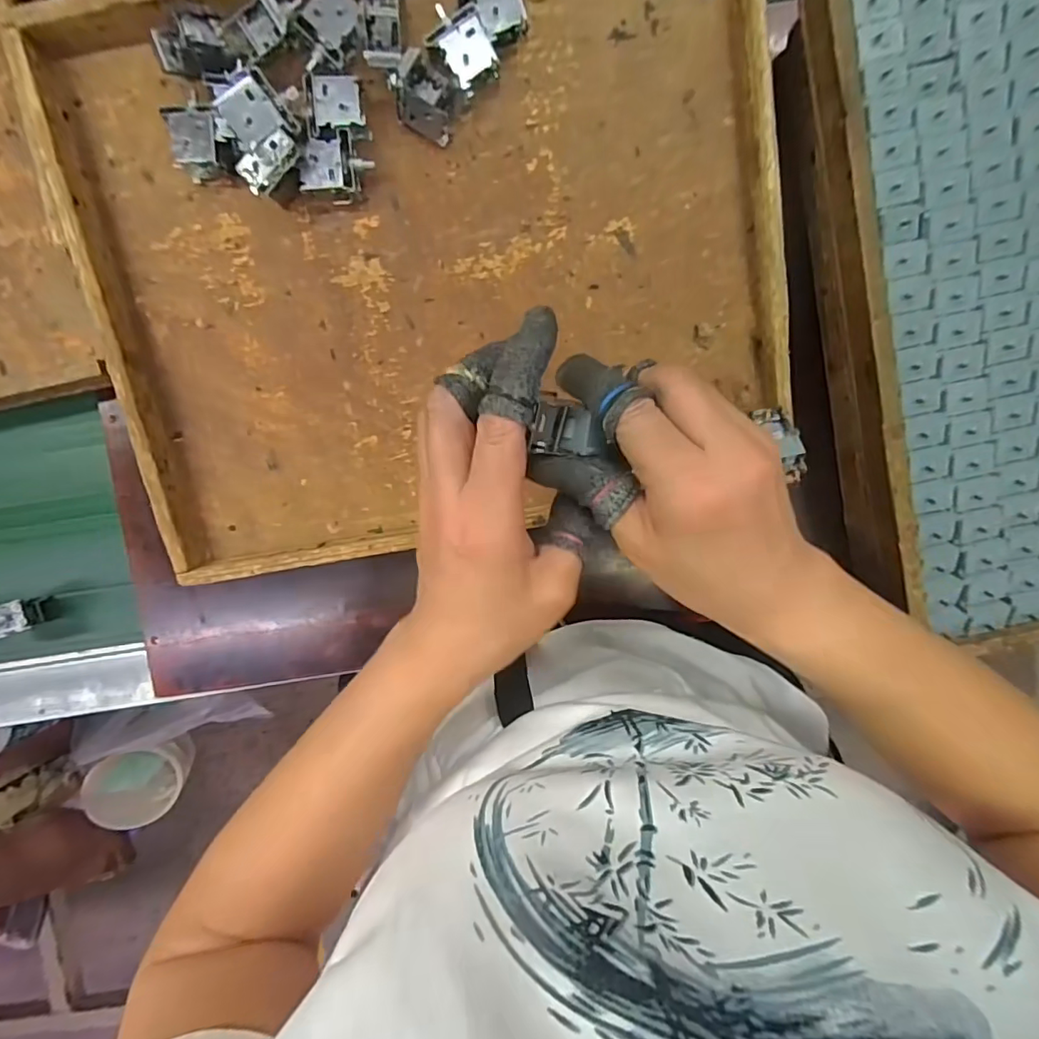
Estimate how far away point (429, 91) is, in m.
0.348
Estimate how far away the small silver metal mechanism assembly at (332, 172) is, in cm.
37.5
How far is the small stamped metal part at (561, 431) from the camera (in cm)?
24.3
